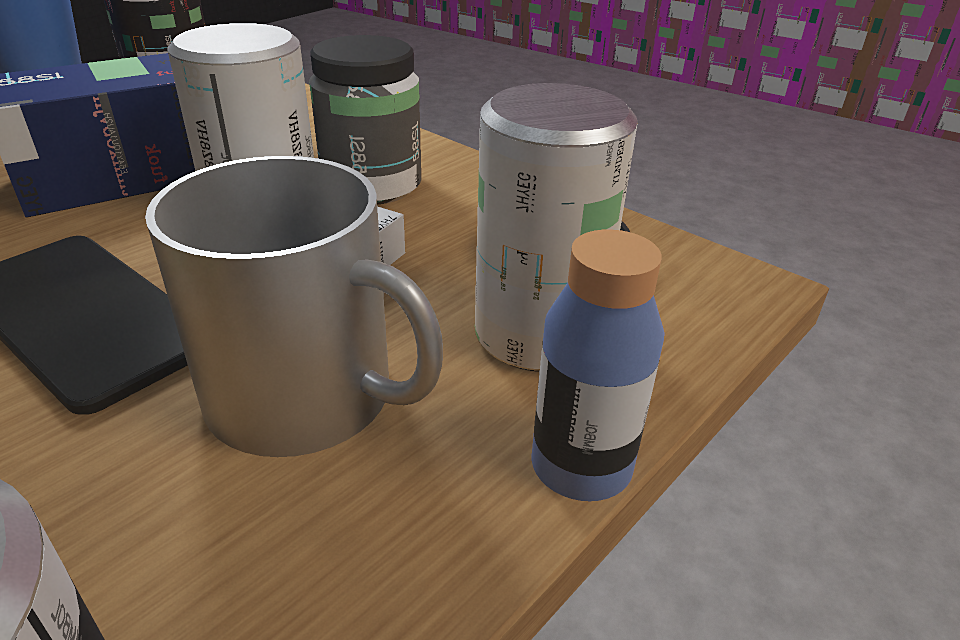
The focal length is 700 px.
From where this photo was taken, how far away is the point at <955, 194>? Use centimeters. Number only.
227.0
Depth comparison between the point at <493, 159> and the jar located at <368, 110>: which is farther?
jar located at <368, 110>
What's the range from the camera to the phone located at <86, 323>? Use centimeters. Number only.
35.0
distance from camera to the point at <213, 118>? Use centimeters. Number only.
39.8
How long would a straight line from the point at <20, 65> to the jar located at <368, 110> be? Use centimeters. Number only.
33.6
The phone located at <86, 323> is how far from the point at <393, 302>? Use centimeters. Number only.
15.4
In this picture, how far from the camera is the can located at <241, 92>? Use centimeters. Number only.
39.0
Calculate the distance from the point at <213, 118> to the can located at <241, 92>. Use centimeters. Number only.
2.4
